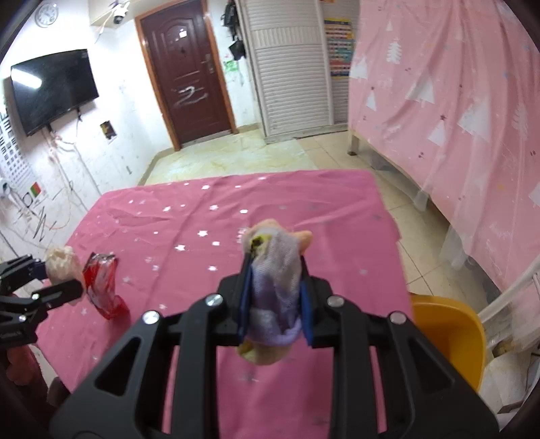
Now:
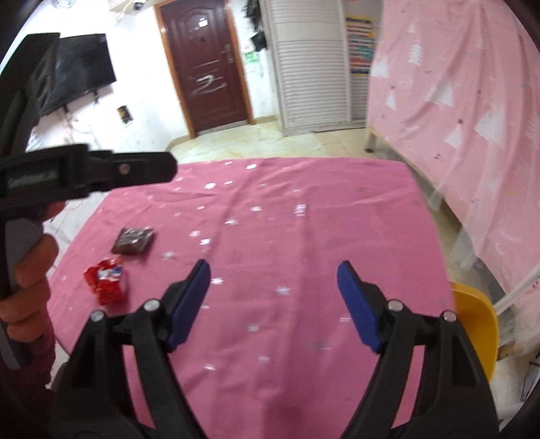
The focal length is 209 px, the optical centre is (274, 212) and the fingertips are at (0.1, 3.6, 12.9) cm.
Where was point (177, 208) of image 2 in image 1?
[137, 233]
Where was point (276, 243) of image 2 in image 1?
[217, 270]
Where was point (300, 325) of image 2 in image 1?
[232, 356]
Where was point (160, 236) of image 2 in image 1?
[121, 262]
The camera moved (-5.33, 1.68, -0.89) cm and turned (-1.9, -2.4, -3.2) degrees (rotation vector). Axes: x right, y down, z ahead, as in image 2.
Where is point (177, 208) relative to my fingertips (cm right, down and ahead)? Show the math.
Same point in image 1: (137, 233)
Lens distortion: too large to triangulate
Depth ≈ 27.7 cm
Right of the camera ≈ -14.0 cm
Down from the camera ≈ -0.7 cm
Offset = (right, down, depth) - fingertips = (-14.0, -0.7, 27.7) - (0.1, 3.6, 12.9) = (-14.1, -4.3, 14.8) cm
Is that point where the fingertips would close? no
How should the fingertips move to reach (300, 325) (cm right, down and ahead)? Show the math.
Same point in image 1: (232, 356)
Lens distortion: too large to triangulate
Depth ≈ 14.7 cm
Right of the camera ≈ 2.1 cm
Down from the camera ≈ 8.9 cm
Offset = (right, down, depth) - fingertips = (2.1, 8.9, 14.7) - (0.1, 3.6, 12.9) = (2.0, 5.3, 1.8) cm
Is that point where the fingertips would close? no
